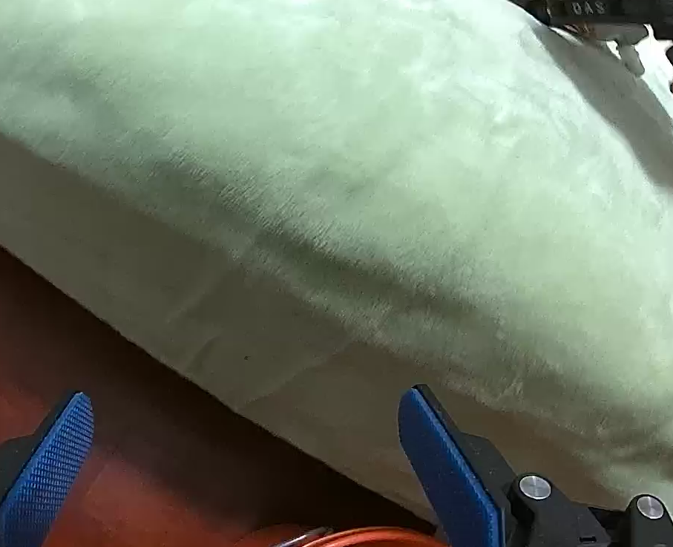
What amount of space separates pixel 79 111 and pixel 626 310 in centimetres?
22.7

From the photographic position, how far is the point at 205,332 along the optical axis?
0.232 metres

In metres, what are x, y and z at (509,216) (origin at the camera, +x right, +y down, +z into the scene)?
(0.062, -0.020, 0.153)

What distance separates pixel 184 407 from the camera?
55.6cm

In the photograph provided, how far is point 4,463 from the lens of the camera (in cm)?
6.7

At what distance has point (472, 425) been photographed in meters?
0.186

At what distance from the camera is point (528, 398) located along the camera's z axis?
0.164 meters

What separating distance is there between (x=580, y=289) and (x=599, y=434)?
66 millimetres

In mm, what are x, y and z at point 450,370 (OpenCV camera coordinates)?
(44, 36, 167)

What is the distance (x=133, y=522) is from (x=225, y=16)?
56.0cm

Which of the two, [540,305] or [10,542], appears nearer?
[10,542]

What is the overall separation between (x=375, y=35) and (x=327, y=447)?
0.793ft

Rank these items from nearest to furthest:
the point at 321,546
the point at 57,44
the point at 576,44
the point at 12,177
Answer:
the point at 57,44 < the point at 12,177 < the point at 576,44 < the point at 321,546

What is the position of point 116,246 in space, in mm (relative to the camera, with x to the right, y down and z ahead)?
(-102, -13, 196)

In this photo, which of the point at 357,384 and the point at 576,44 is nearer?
the point at 357,384

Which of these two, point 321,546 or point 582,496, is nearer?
point 582,496

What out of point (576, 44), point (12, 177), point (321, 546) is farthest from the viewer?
point (321, 546)

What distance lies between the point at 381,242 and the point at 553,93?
13.6 centimetres

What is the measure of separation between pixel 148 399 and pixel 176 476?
108 millimetres

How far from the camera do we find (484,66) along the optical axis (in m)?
0.186

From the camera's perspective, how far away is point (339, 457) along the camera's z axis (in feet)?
0.952

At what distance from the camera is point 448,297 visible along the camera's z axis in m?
0.151

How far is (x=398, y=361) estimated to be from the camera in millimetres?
174
